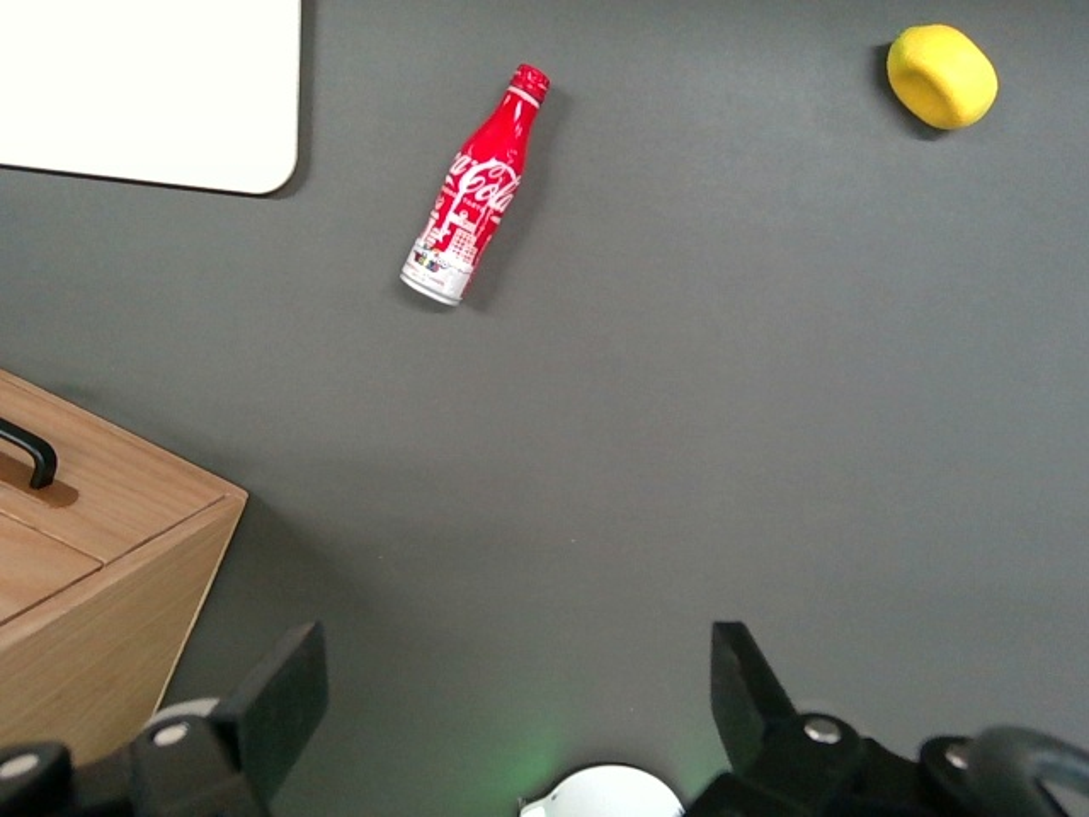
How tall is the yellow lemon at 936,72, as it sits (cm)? 5.2
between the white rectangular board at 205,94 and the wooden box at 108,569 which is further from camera white rectangular board
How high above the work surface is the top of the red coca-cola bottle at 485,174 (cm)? 4.0
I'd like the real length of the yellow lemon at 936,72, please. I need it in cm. 8.4
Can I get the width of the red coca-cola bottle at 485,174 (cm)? 5.0
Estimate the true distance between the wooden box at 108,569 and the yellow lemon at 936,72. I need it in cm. 67.5
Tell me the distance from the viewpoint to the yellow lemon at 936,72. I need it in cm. 46.3
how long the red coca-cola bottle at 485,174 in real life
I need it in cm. 18.9
